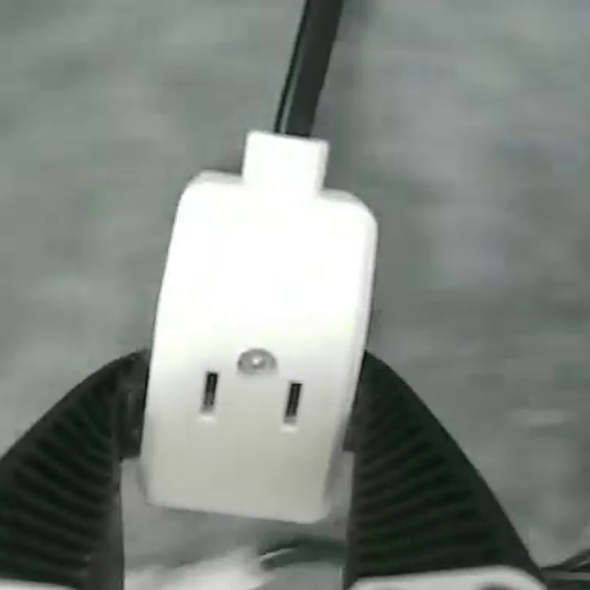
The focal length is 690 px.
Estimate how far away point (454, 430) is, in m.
0.14
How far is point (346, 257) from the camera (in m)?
0.10
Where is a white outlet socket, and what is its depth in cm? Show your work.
Location: (260, 338)
Edge pixels: (235, 513), (287, 136)
Apparent size = sqrt((287 - 235)^2 + (513 - 136)^2) = 381 px
Physical size: about 5.8 cm
Depth = focal length * physical size / apparent size = 690 * 5.8 / 381 = 10.5 cm
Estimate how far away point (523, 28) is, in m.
0.11
